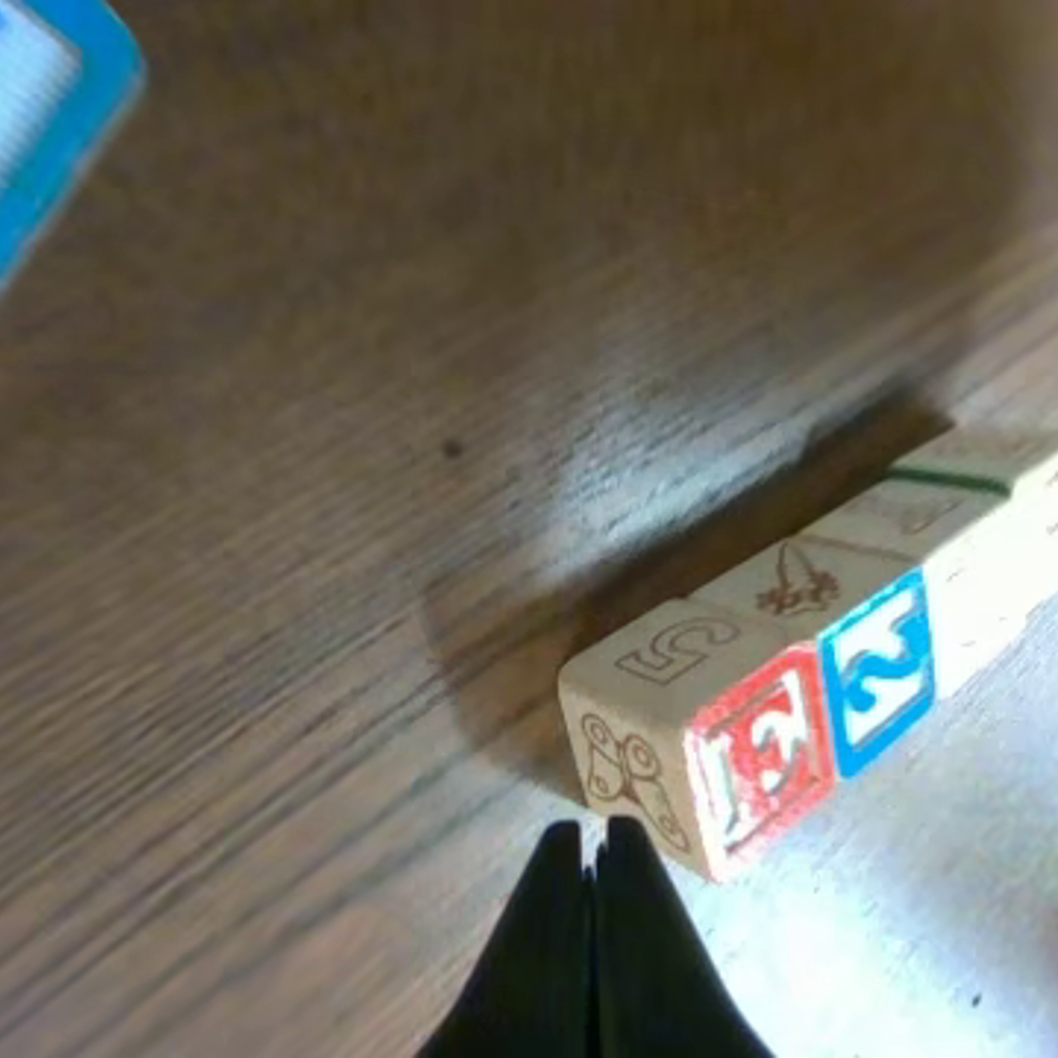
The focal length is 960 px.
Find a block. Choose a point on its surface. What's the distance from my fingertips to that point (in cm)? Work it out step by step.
Where the fingertips would meet: pixel (592, 869), depth: about 9.5 cm
Block: pixel (695, 706), depth: about 14.0 cm
Forward = object depth - fingertip depth = 14.0 - 9.5 = 4.5 cm
Right of the fingertips: about 1.4 cm
Down from the fingertips: about -0.8 cm
Distance = sqrt(forward^2 + right^2 + down^2) = sqrt(4.5^2 + 1.4^2 + (-0.8)^2) = 4.8 cm
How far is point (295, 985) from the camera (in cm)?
13.7
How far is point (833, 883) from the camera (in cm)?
21.7
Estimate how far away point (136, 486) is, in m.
0.114
